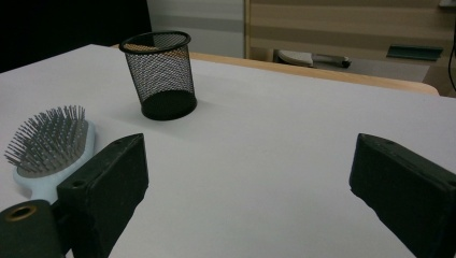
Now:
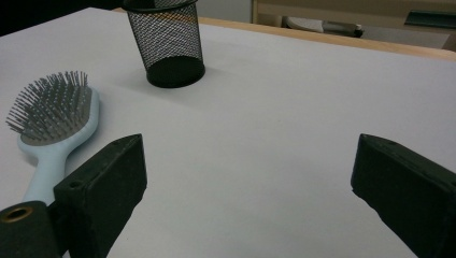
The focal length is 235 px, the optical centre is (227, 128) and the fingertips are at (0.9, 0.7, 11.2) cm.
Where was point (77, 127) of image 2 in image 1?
[73, 159]
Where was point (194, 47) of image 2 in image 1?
[186, 83]
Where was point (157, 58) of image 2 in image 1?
[152, 92]
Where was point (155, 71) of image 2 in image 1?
[149, 104]
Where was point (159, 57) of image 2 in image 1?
[154, 91]
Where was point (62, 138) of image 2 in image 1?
[57, 170]
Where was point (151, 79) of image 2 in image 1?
[145, 112]
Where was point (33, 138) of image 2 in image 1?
[29, 170]
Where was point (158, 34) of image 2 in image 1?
[153, 71]
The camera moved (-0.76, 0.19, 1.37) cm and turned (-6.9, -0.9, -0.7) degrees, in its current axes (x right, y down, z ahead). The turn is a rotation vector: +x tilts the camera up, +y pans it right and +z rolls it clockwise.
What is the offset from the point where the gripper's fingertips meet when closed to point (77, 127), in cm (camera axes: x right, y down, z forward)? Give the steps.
Same point in image 1: (73, 159)
Lens distortion: small
With the camera's turn undone = (73, 159) rotated by (6.9, 0.9, 0.7) degrees = (79, 129)
Shift in x = 79 − 77 = 2 px, too small to triangulate
Depth ≈ 22.2 cm
Right of the camera = (x − centre x) × depth ÷ focal length = (77 − 227) × 22.2 ÷ 235 = -14.2 cm
Down from the camera = (y − centre y) × depth ÷ focal length = (127 − 128) × 22.2 ÷ 235 = -0.1 cm
Offset = (right, down, depth) − fingertips = (-14.2, -0.1, 22.2) − (0.9, 0.7, 11.2) = (-15.1, -0.8, 11.0) cm
Would closing now pinch that exact spot? no
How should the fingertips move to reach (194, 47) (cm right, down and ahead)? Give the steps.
Same point in image 1: (186, 83)
Lens distortion: small
With the camera's turn undone = (186, 83) rotated by (6.9, 0.9, 0.7) degrees = (189, 52)
Shift in x = 189 − 194 = -5 px, too small to triangulate
Depth ≈ 29.2 cm
Right of the camera = (x − centre x) × depth ÷ focal length = (194 − 227) × 29.2 ÷ 235 = -4.1 cm
Down from the camera = (y − centre y) × depth ÷ focal length = (47 − 128) × 29.2 ÷ 235 = -10.1 cm
Offset = (right, down, depth) − fingertips = (-4.1, -10.1, 29.2) − (0.9, 0.7, 11.2) = (-5.0, -10.8, 18.0) cm
Would closing now pinch that exact spot? no
